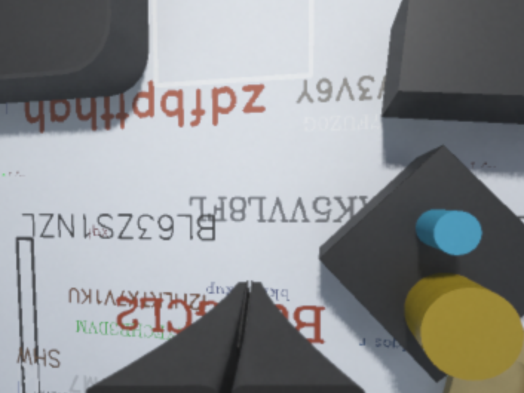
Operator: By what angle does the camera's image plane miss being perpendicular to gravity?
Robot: 12 deg
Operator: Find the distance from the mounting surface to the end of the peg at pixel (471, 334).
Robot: 0.029 m
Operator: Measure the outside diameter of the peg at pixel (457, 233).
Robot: 0.019 m
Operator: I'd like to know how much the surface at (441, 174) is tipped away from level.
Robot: 0 deg
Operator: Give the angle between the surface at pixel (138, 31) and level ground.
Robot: 90 deg
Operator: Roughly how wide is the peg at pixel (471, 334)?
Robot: 0.041 m
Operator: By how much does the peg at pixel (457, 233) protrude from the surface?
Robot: 0.027 m
